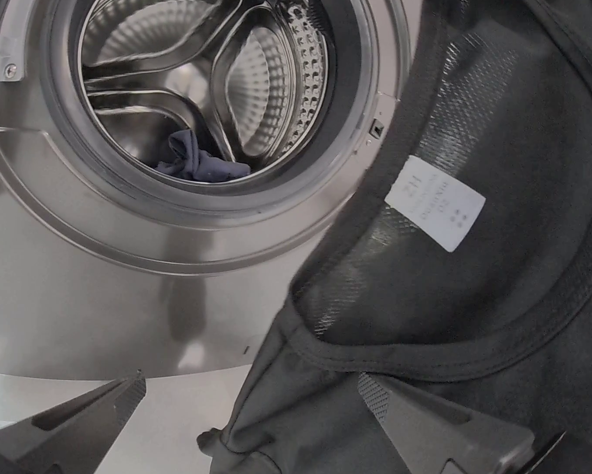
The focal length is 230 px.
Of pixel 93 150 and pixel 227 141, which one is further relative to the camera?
pixel 227 141

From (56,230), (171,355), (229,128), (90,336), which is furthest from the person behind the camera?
(229,128)

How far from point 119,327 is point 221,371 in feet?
0.734

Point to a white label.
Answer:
[435, 201]

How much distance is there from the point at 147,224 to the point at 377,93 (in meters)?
0.309

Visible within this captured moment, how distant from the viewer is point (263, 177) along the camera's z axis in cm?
29.4

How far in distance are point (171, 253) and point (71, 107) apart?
0.550 feet

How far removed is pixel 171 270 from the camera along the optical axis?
21.6 cm

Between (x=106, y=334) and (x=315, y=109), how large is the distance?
41.9 cm

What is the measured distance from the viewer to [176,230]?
208 mm

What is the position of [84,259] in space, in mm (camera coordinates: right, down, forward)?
(-199, 17, 155)

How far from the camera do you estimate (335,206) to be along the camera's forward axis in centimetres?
31.5

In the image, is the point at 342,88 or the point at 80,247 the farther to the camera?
the point at 342,88

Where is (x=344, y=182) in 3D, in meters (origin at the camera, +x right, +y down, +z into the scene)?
(0.065, -0.072, 0.301)

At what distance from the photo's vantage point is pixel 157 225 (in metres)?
0.193

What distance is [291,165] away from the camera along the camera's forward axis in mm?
294

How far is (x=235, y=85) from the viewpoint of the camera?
0.413 meters

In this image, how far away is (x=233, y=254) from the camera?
261 mm
